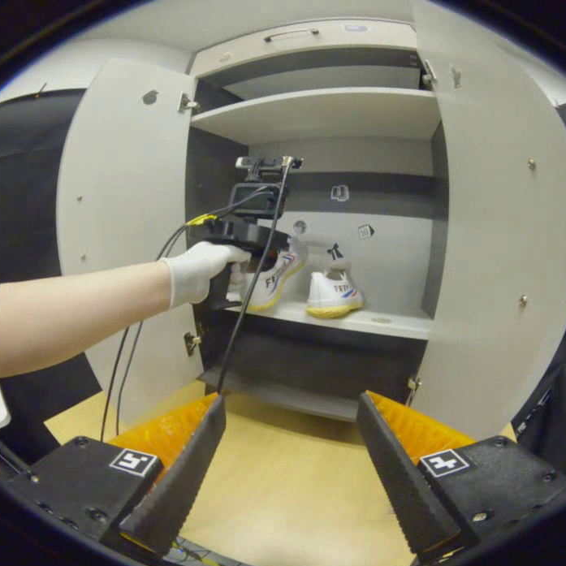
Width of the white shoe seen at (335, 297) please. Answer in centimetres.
Something like 8.2cm.
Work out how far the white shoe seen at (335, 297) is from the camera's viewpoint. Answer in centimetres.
Around 41.7cm.
